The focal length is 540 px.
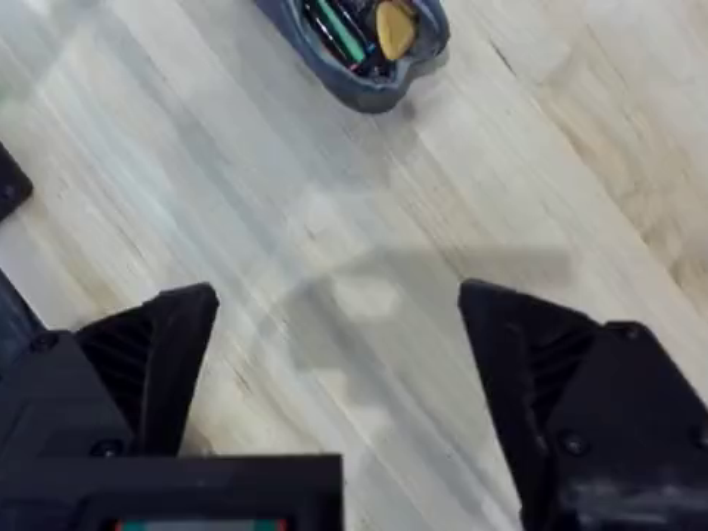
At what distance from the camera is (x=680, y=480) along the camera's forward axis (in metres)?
0.102

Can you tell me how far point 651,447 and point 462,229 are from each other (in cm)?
34.6

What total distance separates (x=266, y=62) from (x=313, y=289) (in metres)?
0.194

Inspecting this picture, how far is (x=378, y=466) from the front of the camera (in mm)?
466

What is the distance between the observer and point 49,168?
458 mm

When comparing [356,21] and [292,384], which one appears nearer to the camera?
[356,21]

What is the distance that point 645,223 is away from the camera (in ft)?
1.444

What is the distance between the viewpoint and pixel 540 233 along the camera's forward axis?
0.444 meters

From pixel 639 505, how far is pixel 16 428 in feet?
0.408

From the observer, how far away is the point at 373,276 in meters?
0.453

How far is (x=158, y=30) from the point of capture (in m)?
0.445

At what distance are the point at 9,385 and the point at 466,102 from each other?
15.46 inches

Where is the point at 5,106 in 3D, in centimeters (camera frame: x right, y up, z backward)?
(-30.3, 13.8, -45.5)

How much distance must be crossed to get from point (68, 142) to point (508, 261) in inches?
15.22

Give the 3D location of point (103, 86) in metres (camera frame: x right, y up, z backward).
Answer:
(-0.214, 0.153, -0.450)

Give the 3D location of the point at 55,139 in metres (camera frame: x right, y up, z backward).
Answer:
(-0.259, 0.109, -0.456)

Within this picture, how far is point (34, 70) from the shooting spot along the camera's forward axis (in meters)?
0.452

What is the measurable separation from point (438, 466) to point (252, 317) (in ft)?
0.665

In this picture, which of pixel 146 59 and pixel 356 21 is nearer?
pixel 356 21

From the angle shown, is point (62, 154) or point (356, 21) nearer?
point (356, 21)

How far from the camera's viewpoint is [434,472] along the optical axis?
464 millimetres
